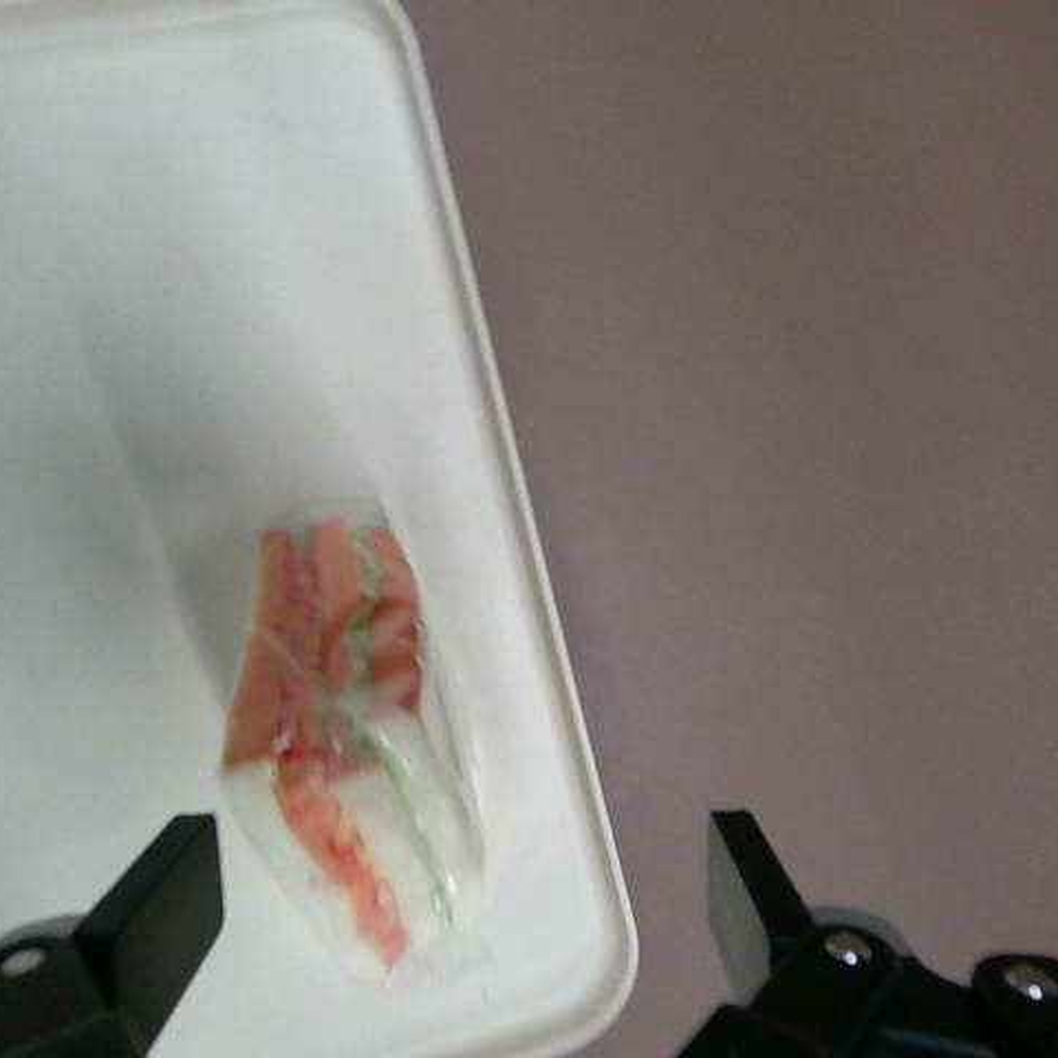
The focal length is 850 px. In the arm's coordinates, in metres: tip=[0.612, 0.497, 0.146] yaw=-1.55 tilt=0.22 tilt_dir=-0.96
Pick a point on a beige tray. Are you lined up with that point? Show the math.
Beige tray: at (78, 331)
Where the gripper would land: (426, 678)
Offset right in the picture ≈ -0.114 m
Offset up in the picture ≈ 0.121 m
Picture right, in the arm's axes = (cos(yaw), sin(yaw)) = (cos(-1.55), sin(-1.55)) = (0.021, -1.000)
Picture up, in the arm's axes = (-sin(yaw), cos(yaw)) = (1.000, 0.021)
Move = offset right × picture right + offset up × picture up = -0.114 × (0.021, -1.000) + 0.121 × (1.000, 0.021) = (0.119, 0.117) m
Target = tip + move = (0.612, 0.497) + (0.119, 0.117) = (0.731, 0.614) m
Length of the move = √(0.119² + 0.117²) = 0.167 m
Lined up (within 0.02 m)? 0.167 ≥ 0.02, so no
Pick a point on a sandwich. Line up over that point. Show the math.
Sandwich: at (351, 739)
Where the gripper would land: (426, 678)
Offset right in the picture ≈ -0.024 m
Offset up in the picture ≈ -0.001 m
Picture right, in the arm's axes = (cos(yaw), sin(yaw)) = (cos(-1.55), sin(-1.55)) = (0.021, -1.000)
Picture up, in the arm's axes = (-sin(yaw), cos(yaw)) = (1.000, 0.021)
Move = offset right × picture right + offset up × picture up = -0.024 × (0.021, -1.000) + (-0.001) × (1.000, 0.021) = (-0.002, 0.024) m
Target = tip + move = (0.612, 0.497) + (-0.002, 0.024) = (0.610, 0.521) m
Length of the move = √((-0.002)² + 0.024²) = 0.024 m
Lined up already (within 0.02 m)? 0.024 ≥ 0.02, so no
